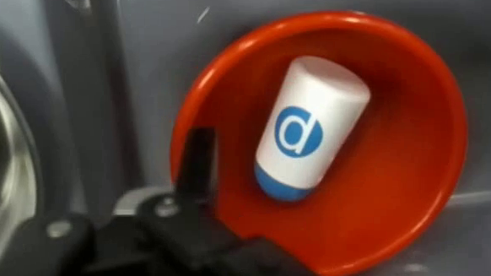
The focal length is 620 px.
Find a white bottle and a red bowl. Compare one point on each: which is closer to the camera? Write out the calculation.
White bottle: pixel (323, 97), depth ≈ 22.1 cm
Red bowl: pixel (376, 202), depth ≈ 25.1 cm
Depths: 22.1 < 25.1
Closer: white bottle
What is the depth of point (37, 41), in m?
0.18
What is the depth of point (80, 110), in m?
0.20
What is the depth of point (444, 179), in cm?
23.5
